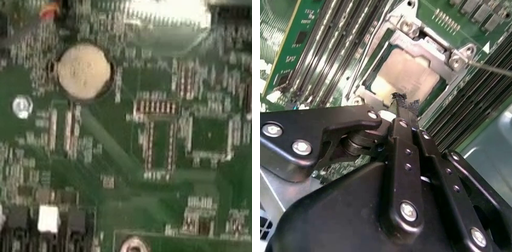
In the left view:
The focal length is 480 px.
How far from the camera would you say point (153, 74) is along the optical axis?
0.18 m

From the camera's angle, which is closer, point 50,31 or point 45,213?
point 45,213

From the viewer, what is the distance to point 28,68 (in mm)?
190

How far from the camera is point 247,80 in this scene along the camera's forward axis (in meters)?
0.18

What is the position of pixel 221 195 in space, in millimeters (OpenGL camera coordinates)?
(36, -26, -179)

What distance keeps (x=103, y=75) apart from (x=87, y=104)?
1.4cm

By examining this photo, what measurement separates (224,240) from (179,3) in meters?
0.09

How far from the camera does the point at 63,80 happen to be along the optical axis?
0.18 metres

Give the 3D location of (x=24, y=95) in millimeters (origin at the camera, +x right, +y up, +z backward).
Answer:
(-38, 12, -189)

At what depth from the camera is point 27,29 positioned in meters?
0.17

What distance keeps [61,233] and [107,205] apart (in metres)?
0.02

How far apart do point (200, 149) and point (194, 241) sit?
0.04m

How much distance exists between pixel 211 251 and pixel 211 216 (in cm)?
1.3

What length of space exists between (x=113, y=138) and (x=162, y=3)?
55mm

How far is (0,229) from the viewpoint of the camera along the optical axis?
17.3 cm

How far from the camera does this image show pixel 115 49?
18.8 cm

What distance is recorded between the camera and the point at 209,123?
0.18 m

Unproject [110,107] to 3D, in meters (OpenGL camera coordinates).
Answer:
(-0.005, 0.007, -0.186)

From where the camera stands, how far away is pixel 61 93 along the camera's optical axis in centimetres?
18.8
